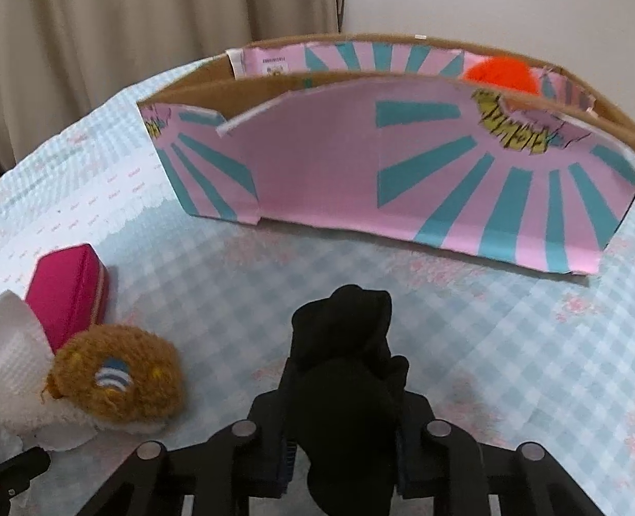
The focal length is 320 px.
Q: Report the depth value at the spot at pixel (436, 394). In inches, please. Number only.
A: 4.8
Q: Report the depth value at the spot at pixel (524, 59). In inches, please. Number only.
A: 7.7
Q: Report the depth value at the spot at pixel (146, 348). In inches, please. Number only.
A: 5.2
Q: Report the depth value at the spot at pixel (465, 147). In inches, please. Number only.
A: 5.2
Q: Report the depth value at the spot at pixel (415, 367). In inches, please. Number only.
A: 5.2
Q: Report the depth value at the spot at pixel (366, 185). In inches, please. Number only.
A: 6.6
